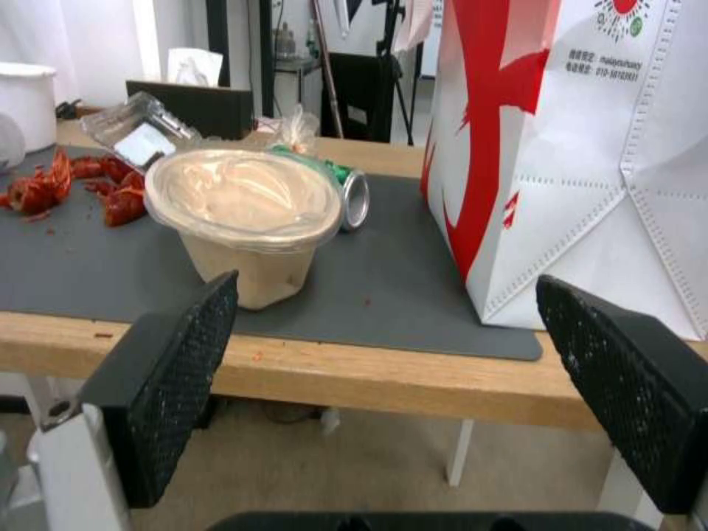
greater camera distance (the surface at <569, 191>, the surface at <74, 37>) - The surface at <74, 37>.
greater camera distance (the surface at <483, 146>, the surface at <514, 487>) - The surface at <514, 487>.
greater camera distance (the surface at <34, 270>, the surface at <666, 217>) - The surface at <34, 270>.
the surface at <453, 226> camera distance - 370 mm.
distance the surface at <483, 146> to the surface at <34, 270> - 408 mm.
